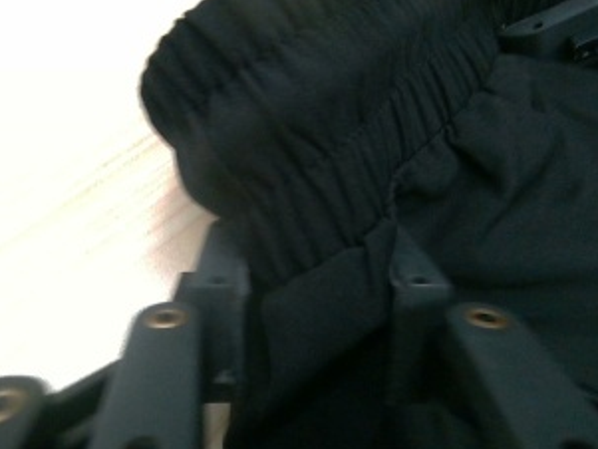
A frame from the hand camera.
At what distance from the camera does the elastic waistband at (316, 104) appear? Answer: About 9.7 cm.
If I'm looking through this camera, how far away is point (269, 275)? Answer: 9.2 cm.
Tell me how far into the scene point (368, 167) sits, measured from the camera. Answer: Point (368, 167) sits about 11.3 cm away.
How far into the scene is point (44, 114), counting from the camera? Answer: Point (44, 114) sits about 13.9 cm away.
